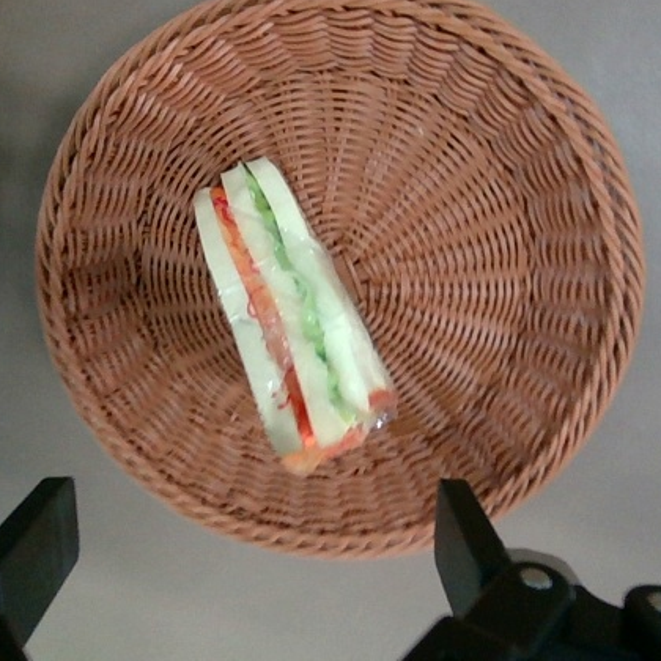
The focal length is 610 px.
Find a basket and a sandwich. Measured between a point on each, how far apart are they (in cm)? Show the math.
Basket: at (507, 221), depth ≈ 31.6 cm
Sandwich: at (290, 318), depth ≈ 25.7 cm
Gap in the image plane ≈ 12.1 cm
Depth gap = 31.6 − 25.7 = 5.9 cm
Total distance = √(gap in the image plane² + depth gap²) = √(12.1² + 5.9²) = 13.5 cm
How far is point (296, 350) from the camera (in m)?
0.249
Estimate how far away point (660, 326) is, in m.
0.341
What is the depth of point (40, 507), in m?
0.130
